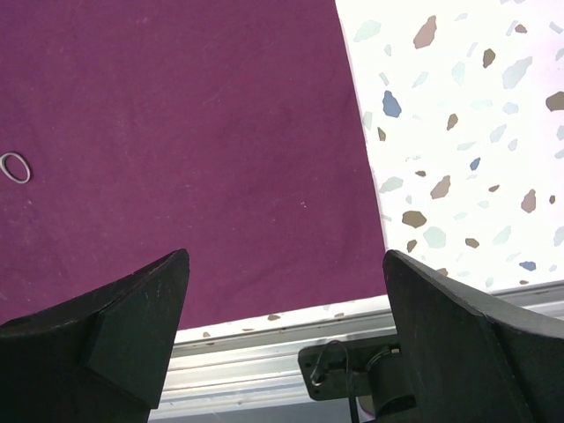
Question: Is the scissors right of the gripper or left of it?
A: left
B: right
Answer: A

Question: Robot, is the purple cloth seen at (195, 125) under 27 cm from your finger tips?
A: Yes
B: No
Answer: A

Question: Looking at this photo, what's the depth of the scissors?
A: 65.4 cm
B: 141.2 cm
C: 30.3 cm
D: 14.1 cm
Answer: C

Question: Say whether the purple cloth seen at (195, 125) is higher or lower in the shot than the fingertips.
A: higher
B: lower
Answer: A

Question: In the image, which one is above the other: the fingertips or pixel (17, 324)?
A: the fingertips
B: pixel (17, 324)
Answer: A

